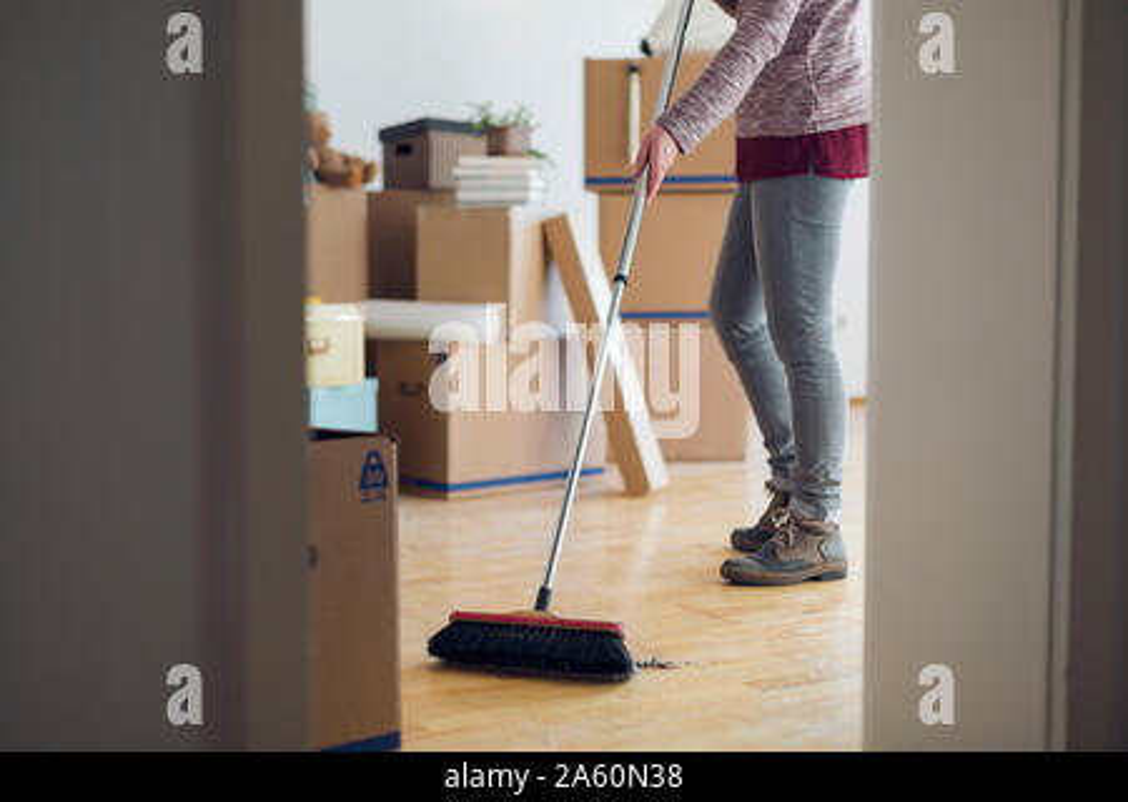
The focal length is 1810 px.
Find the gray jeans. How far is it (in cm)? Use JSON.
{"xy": [788, 329], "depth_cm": 400.1}
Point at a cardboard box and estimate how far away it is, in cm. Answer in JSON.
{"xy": [354, 592], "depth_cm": 299.5}
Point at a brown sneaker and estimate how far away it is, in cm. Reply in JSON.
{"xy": [793, 555], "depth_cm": 408.3}
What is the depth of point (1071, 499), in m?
2.741
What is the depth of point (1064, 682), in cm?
275.5
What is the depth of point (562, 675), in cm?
339.4
